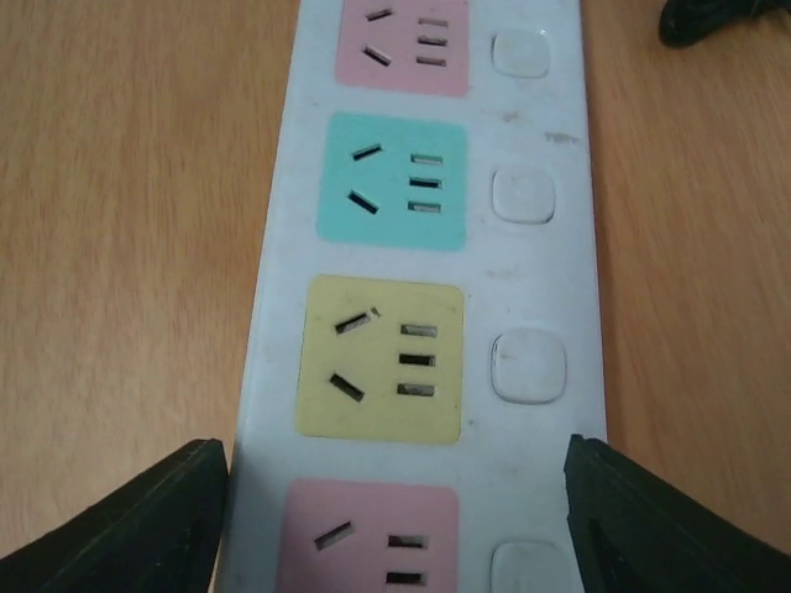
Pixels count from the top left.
Query: What move in the plane perpendicular to the gripper's axis makes the tool tip face the long white plastic power strip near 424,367 head-on? Answer in centimeters. Return JSON. Positive means right and down.
Result: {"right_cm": 0.6, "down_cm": -1.4}
Query: How far does the socket near 380,371 sit to either side of the jaws? Answer in centimeters. Return JSON. Use signs: + is right.
Result: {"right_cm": -0.3}
Query: Relative to the claw's center line in the wrist camera, how far up or down is the socket near 380,371? Answer in centimeters. Return JSON. Use signs: + is down.
Result: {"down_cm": -1.4}
Query: Along the gripper's pointing direction, how far is the fingertip plane from the long white plastic power strip? Answer in centimeters. Return JSON.
Result: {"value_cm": 1.3}
Query: Along the line the hand is pointing, how far ahead of the fingertips does the socket near 380,371 lie? Answer in centimeters. Return JSON.
Result: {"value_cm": 1.2}
